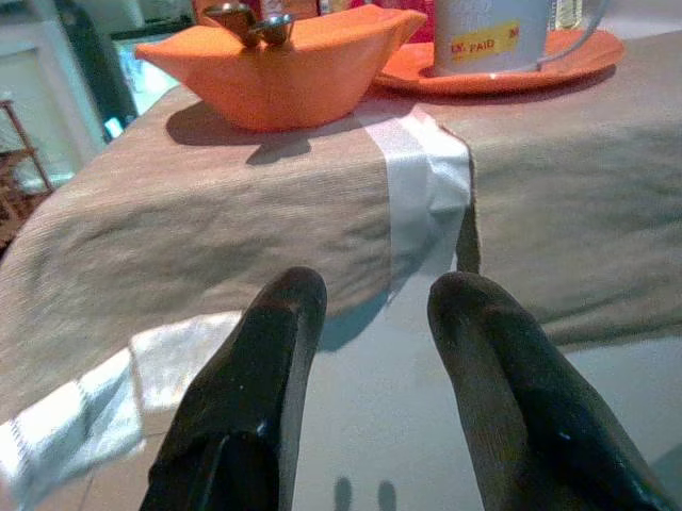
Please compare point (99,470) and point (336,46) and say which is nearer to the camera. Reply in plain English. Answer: Going with point (336,46).
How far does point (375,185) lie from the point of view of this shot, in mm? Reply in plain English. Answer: Close to 233 mm.
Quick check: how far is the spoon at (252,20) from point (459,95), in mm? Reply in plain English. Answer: Estimated: 178 mm.
